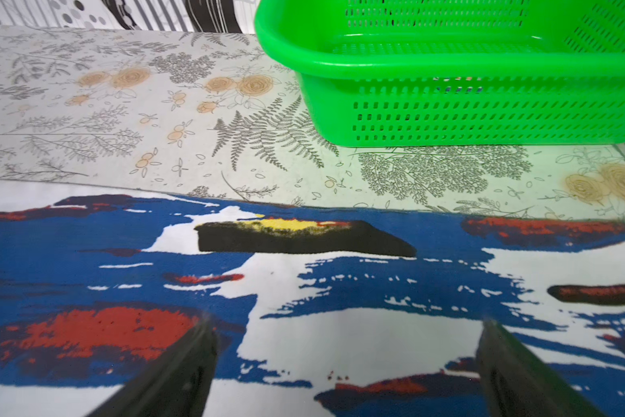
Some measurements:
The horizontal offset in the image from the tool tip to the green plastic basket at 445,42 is 129 mm right.
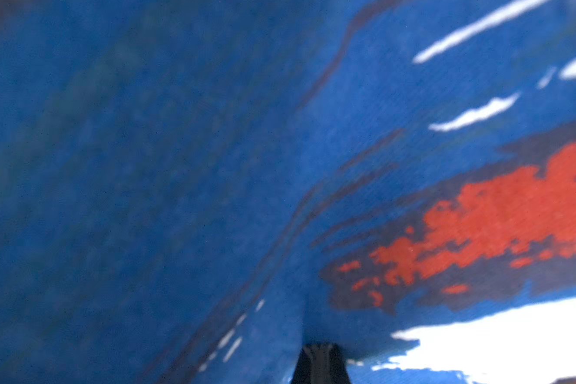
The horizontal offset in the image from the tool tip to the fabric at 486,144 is 30 mm right.
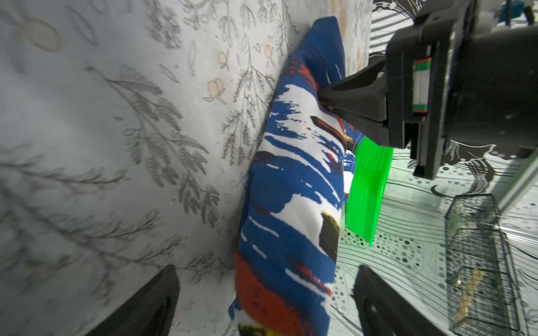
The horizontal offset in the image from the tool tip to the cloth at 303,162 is 26 mm right.
